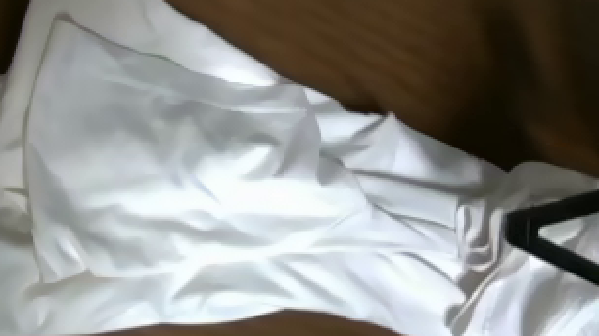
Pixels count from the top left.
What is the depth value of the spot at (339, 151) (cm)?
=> 39.1
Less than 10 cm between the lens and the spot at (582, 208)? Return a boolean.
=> false
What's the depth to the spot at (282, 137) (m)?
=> 0.367
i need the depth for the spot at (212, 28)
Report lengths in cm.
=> 38.1
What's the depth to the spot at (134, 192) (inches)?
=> 12.6
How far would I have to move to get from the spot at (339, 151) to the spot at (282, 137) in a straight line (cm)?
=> 4.1
